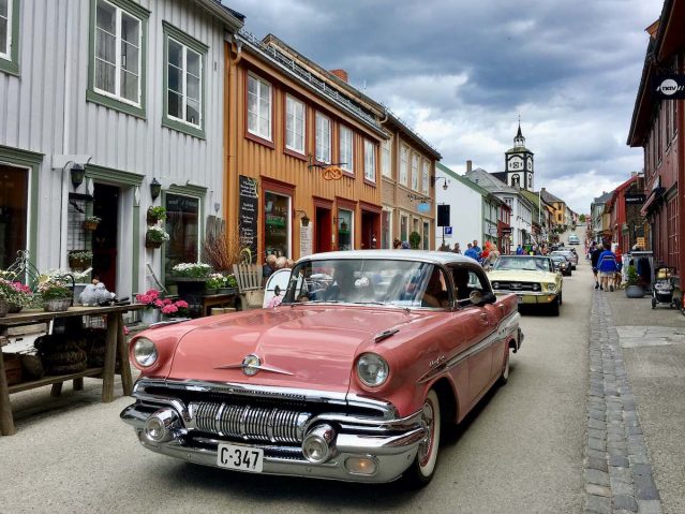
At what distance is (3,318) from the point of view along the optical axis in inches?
184

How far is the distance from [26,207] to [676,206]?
14.5 meters

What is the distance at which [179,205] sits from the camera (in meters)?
11.3

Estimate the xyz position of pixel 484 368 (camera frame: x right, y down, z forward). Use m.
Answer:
(1.19, 0.94, 5.11)

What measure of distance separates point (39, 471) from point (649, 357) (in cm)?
710

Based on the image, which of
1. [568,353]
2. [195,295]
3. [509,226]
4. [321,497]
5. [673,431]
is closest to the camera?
[321,497]

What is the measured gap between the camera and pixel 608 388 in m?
6.39

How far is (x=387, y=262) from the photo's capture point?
192 inches

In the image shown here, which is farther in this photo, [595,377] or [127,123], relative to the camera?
[127,123]

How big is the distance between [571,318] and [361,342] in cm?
1102

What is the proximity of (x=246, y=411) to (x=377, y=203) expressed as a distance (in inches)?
735

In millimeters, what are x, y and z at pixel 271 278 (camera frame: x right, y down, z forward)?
(-949, 287, 8171)

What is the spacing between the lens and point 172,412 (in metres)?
3.53

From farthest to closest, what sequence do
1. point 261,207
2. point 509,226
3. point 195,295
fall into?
point 509,226 > point 261,207 > point 195,295

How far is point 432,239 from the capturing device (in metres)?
29.7

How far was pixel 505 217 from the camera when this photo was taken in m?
64.3

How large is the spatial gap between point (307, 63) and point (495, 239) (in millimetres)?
33138

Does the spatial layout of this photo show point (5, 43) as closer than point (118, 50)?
Yes

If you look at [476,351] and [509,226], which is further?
[509,226]

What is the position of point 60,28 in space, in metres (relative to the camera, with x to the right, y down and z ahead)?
(-4.00, -3.24, 8.63)

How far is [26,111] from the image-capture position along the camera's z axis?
321 inches

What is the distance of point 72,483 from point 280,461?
149cm

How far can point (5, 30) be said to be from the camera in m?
7.90
